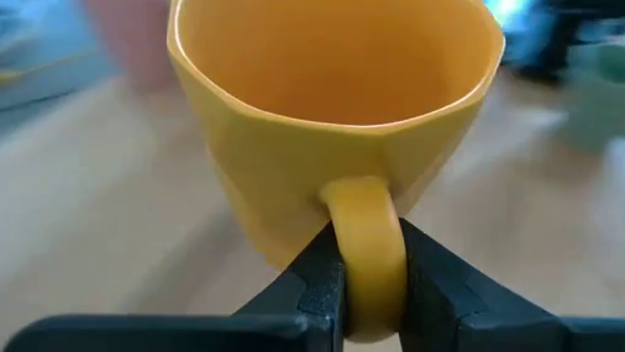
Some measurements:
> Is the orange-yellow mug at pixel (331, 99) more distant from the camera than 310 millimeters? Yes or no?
no
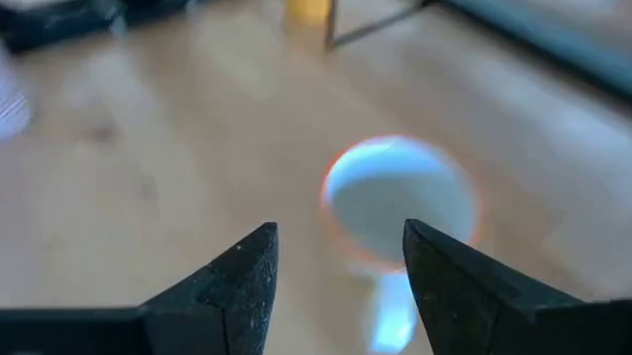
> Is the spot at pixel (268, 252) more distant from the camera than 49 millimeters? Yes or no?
yes
